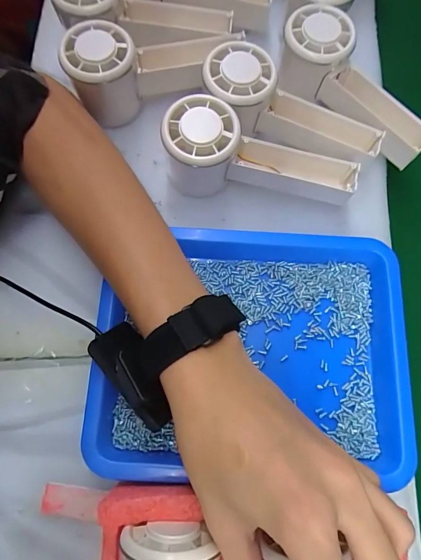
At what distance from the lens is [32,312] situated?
0.923 feet

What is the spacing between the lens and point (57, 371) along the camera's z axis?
276mm

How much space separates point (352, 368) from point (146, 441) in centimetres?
16.1

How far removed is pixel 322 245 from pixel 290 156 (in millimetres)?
76

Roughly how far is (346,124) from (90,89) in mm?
206

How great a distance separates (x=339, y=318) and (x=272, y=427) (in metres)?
0.14

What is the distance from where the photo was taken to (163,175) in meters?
0.32

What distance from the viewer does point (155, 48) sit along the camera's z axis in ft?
0.99

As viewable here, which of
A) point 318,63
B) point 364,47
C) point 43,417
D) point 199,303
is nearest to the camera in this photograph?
point 199,303

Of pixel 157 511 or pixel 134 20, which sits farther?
pixel 134 20

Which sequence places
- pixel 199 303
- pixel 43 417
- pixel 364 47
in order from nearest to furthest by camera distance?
pixel 199 303 → pixel 43 417 → pixel 364 47

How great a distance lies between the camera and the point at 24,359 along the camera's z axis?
27.8cm

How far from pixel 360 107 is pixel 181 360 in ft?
0.84

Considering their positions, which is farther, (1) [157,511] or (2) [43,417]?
(2) [43,417]

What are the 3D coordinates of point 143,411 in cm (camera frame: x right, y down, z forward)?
(-4.2, 8.1, 22.7)

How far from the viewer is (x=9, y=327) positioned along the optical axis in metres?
0.28

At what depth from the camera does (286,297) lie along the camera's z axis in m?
0.29

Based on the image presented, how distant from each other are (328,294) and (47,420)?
23.2 cm

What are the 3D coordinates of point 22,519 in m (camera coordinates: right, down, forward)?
(-0.128, 0.163, 0.249)

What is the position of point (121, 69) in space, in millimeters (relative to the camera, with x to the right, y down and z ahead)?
(-67, -159, 277)

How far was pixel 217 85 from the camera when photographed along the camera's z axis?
0.28 m

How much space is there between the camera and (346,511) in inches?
6.22

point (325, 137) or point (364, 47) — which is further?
point (364, 47)
